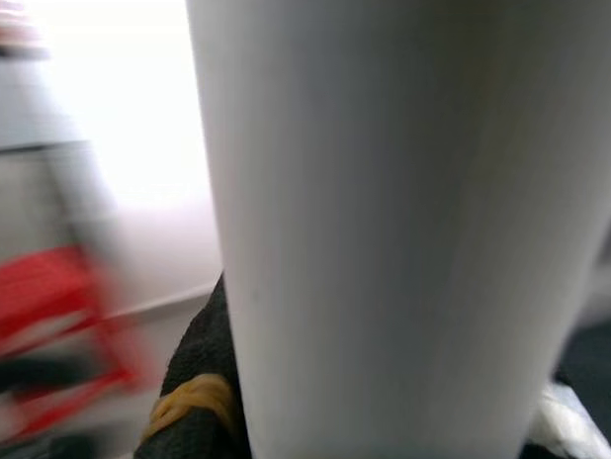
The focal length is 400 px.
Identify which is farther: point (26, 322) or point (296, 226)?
point (26, 322)

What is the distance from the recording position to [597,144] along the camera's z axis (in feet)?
0.208

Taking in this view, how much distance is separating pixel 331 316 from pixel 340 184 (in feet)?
0.083

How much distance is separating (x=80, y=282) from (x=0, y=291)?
0.148 m

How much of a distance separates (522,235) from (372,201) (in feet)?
0.086

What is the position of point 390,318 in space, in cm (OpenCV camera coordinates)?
(1.5, 1.6, 7.3)

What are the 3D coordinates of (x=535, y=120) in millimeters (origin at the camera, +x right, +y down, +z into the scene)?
(35, -17, 61)

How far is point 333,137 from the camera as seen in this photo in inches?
2.53

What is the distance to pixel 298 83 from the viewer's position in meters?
0.063

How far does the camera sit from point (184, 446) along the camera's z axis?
7.6cm

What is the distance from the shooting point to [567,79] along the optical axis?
0.195 ft

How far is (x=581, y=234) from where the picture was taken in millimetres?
69

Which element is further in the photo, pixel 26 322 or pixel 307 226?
pixel 26 322

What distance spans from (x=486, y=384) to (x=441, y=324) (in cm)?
1.9

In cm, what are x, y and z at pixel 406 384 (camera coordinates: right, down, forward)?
(2.0, 3.1, 7.9)

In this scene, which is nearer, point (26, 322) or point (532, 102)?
point (532, 102)

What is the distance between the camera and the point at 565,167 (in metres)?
0.064

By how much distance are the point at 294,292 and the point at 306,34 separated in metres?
0.045

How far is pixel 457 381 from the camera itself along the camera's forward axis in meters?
0.078

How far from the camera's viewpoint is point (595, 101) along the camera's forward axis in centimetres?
6.1

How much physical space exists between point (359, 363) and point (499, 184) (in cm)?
4.2
